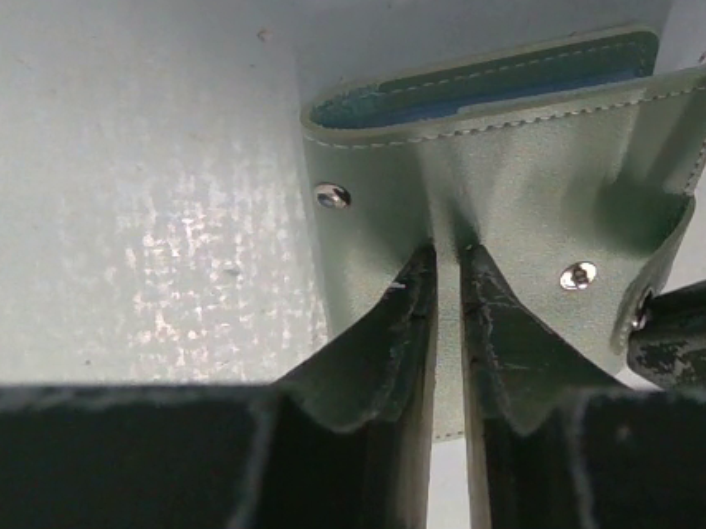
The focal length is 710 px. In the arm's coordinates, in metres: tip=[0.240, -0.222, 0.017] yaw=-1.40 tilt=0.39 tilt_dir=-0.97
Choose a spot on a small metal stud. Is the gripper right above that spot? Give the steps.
Small metal stud: pixel (333, 199)
Going straight down, the gripper lands at: (427, 226)
Offset right in the picture ≈ -0.021 m
Offset up in the picture ≈ 0.026 m
Picture right, in the arm's axes = (cos(yaw), sin(yaw)) = (cos(-1.40), sin(-1.40)) = (0.170, -0.985)
Picture up, in the arm's axes = (-sin(yaw), cos(yaw)) = (0.985, 0.170)
Move = offset right × picture right + offset up × picture up = -0.021 × (0.170, -0.985) + 0.026 × (0.985, 0.170) = (0.022, 0.025) m
Target = tip + move = (0.240, -0.222) + (0.022, 0.025) = (0.262, -0.197) m
Distance to move = √(0.022² + 0.025²) = 0.033 m
Lined up (within 0.02 m)? 0.033 ≥ 0.02, so no
